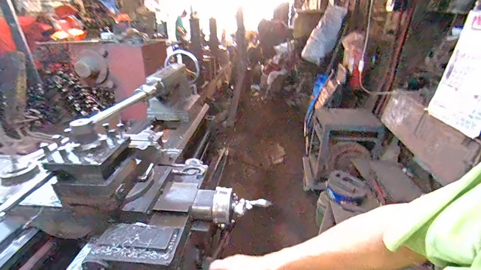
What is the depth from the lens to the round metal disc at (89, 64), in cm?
146.5
